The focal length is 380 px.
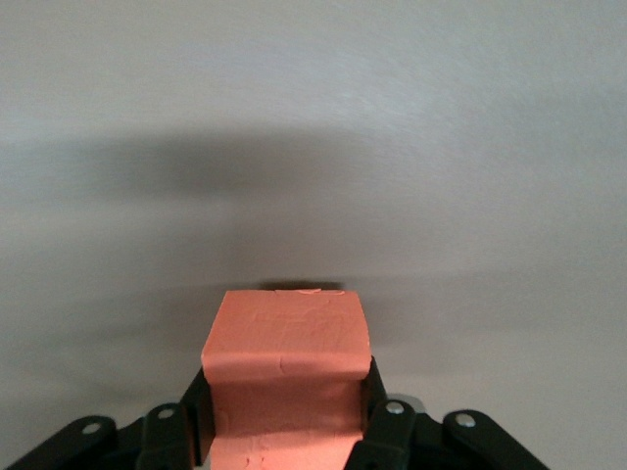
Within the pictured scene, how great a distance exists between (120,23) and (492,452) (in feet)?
0.679

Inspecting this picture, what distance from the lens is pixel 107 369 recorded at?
0.682 ft

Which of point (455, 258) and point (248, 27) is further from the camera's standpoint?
point (455, 258)

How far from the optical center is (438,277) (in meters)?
0.199

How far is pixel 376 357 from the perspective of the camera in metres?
0.210

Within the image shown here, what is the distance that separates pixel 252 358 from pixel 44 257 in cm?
13.2

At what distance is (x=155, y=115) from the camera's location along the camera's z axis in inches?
6.83

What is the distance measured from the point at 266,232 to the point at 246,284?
0.099 feet

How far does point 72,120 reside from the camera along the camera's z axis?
173 mm

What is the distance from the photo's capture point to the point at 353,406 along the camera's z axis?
13.9 cm

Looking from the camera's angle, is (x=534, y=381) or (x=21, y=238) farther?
(x=534, y=381)

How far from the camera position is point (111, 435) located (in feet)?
0.343

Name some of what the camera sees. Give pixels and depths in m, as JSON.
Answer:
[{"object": "orange block", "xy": [285, 338], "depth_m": 0.144}]

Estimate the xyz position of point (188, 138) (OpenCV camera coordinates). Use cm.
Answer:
(-6.0, -4.6, 17.7)

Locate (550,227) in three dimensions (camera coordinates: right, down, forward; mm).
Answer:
(120, -5, 193)

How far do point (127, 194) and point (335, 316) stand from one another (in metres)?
0.116

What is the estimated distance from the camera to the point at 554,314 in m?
0.207

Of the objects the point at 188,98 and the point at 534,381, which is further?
the point at 534,381
